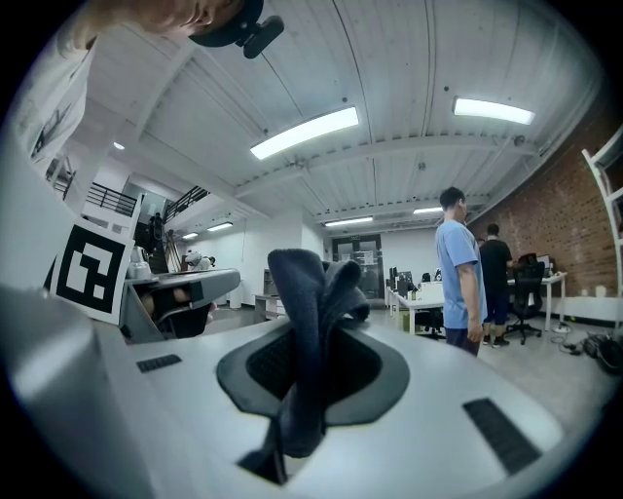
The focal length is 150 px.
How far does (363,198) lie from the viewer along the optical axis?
325.7cm

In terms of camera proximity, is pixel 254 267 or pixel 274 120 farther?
pixel 254 267

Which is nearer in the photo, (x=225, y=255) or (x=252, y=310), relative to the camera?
(x=252, y=310)

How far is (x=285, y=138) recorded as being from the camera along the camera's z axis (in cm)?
129.4

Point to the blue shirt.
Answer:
[457, 282]

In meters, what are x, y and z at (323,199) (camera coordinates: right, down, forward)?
(0.184, -1.085, 3.328)

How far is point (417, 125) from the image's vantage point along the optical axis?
132.3cm

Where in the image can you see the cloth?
(309, 303)

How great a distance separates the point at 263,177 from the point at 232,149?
73.6cm

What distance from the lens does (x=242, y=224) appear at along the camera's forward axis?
4223 millimetres

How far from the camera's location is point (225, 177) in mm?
2382

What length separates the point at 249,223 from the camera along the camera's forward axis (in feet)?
13.495

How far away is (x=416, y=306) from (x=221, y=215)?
4.974m

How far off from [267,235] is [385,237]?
12.588 feet

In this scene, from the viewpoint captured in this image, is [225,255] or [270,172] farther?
[225,255]

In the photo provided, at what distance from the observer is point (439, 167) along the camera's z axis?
6.492 ft

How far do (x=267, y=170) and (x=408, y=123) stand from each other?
7.357 feet

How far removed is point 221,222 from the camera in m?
4.362

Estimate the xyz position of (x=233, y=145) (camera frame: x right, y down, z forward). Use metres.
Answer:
(-1.198, -1.448, 1.708)
